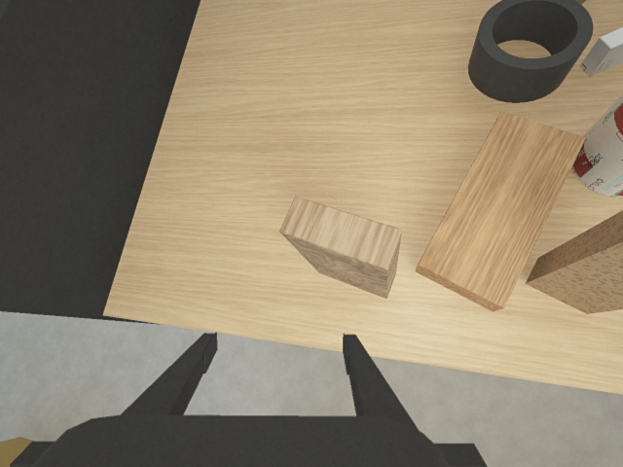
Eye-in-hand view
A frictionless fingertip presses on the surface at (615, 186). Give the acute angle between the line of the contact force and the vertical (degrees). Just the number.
90

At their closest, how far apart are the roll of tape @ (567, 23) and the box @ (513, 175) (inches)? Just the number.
1.6

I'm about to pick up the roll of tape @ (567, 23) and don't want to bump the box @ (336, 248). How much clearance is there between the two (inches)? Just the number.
9.0

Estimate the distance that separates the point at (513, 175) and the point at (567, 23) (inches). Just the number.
7.1

